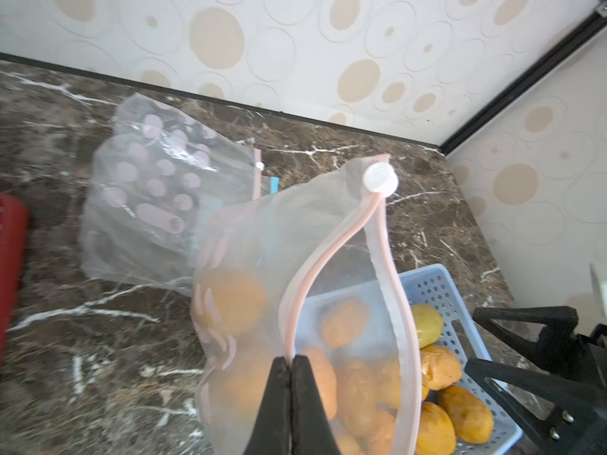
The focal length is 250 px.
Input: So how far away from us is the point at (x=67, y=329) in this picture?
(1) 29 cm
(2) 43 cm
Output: 1
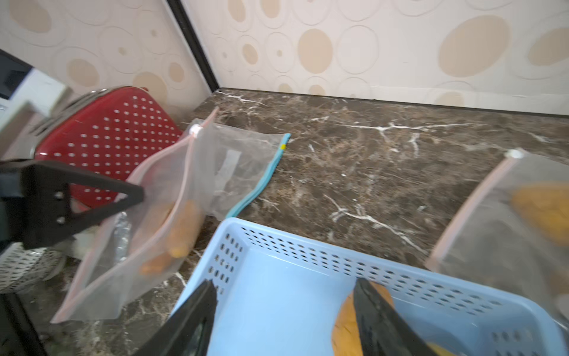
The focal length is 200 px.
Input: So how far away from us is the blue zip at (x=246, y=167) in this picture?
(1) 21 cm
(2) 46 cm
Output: 2
